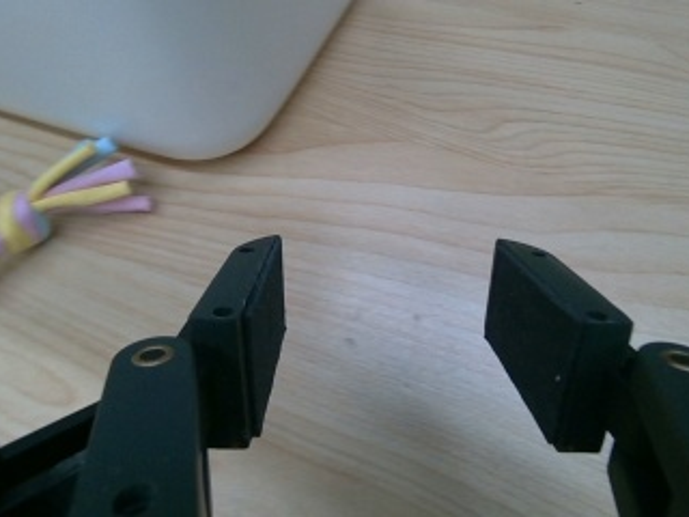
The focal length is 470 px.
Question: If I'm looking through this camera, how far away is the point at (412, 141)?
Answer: 7.5 in

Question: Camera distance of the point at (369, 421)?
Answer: 5.4 in

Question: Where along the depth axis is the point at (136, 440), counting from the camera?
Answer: 2.1 in

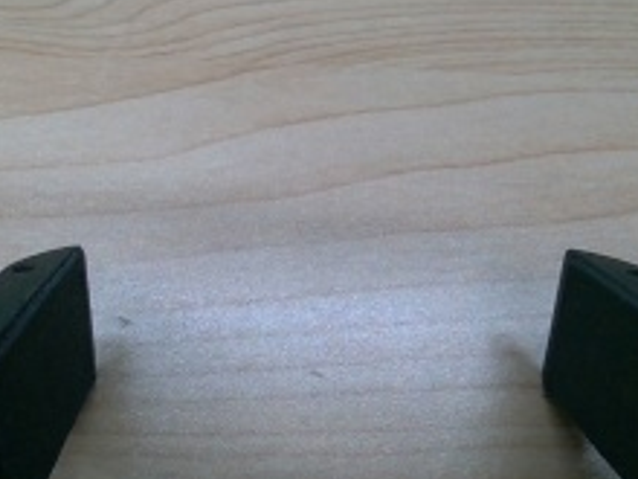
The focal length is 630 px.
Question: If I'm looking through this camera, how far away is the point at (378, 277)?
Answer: 4.4 in

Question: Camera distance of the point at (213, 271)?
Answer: 4.3 in

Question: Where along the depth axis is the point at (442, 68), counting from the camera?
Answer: 5.5 in

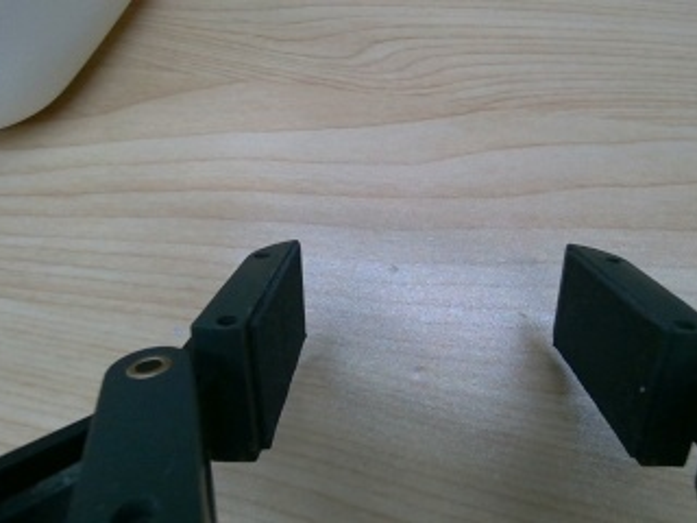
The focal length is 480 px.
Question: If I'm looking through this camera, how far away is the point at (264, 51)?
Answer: 6.5 in

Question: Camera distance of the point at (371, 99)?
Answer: 5.9 in

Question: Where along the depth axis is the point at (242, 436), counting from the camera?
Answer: 2.8 in

